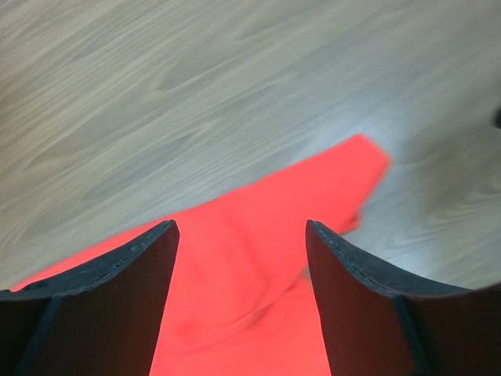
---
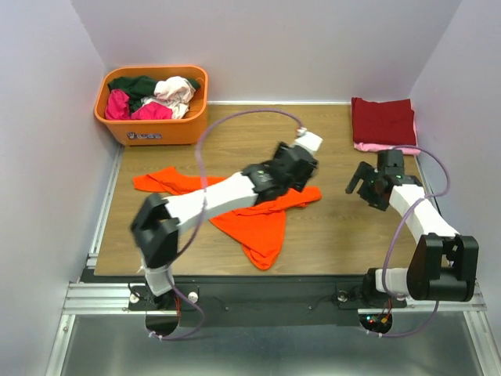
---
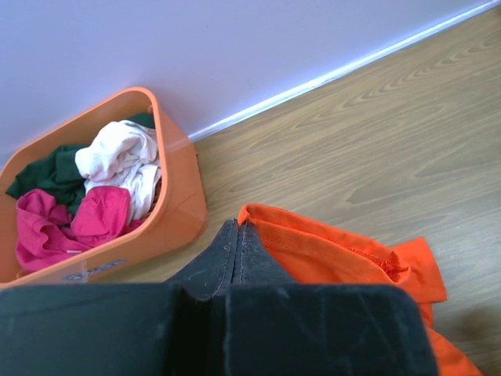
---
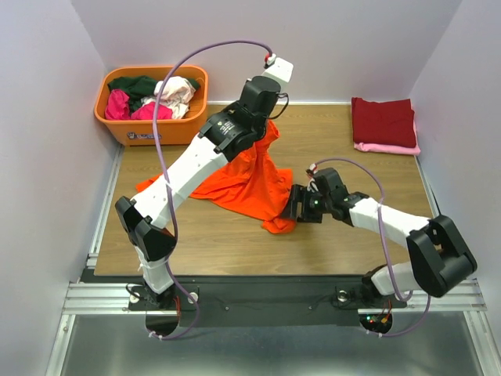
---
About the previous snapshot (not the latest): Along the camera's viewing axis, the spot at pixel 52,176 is 64cm out.
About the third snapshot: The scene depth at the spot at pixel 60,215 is 62cm.
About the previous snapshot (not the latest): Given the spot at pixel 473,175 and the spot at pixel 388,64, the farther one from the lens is the spot at pixel 388,64.
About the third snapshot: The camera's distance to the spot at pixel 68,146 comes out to 60cm.
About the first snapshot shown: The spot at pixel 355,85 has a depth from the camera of 33cm.
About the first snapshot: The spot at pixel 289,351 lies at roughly 29cm from the camera.
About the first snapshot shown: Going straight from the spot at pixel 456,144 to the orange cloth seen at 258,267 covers 24cm.
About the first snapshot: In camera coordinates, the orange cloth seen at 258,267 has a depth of 32cm.
